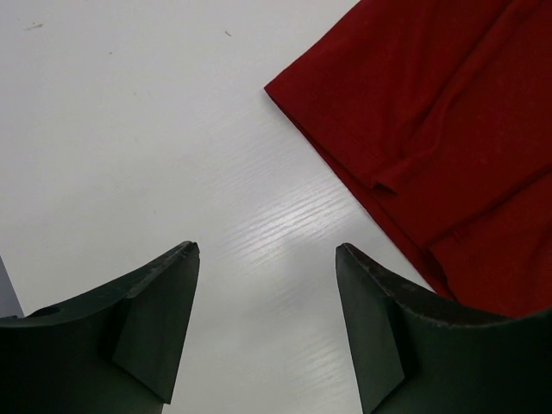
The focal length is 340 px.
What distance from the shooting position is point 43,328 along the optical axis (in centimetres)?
5.7

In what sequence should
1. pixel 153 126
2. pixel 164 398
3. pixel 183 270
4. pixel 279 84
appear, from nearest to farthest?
1. pixel 164 398
2. pixel 183 270
3. pixel 279 84
4. pixel 153 126

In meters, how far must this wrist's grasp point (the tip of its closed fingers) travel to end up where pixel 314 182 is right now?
0.112

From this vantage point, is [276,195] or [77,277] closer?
[276,195]

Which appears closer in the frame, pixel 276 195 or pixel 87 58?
pixel 276 195

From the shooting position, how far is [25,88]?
0.999ft

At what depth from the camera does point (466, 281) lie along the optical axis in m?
0.223

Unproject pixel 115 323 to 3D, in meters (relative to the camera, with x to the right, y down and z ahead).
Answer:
(-0.038, 0.026, 0.077)

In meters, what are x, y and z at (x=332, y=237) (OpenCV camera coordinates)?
(0.039, 0.019, 0.245)

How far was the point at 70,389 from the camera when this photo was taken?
0.063 m

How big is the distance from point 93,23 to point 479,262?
0.364 metres

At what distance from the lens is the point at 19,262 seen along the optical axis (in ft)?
0.972

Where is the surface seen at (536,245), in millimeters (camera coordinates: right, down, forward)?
(168, 22, 217)

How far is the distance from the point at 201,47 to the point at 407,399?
280mm

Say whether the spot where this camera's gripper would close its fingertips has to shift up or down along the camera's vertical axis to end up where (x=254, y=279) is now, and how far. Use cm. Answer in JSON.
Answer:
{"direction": "down", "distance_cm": 3.5}

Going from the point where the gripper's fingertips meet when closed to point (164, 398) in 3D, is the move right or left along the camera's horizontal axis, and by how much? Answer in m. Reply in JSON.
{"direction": "left", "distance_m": 0.031}

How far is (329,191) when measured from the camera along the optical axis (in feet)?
0.811

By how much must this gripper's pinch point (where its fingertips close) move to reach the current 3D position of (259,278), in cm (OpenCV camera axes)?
(-0.9, 3.4, 10.5)

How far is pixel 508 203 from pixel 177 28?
28.4cm

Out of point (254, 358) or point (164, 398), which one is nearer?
point (164, 398)

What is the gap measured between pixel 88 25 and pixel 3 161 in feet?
0.479

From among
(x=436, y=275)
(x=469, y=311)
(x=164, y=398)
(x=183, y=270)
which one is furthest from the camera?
(x=436, y=275)

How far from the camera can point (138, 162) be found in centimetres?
27.9

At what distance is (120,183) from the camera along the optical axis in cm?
28.1

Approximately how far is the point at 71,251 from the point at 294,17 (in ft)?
0.874

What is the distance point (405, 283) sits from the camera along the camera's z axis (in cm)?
9.5

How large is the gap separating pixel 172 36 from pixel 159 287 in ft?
0.815
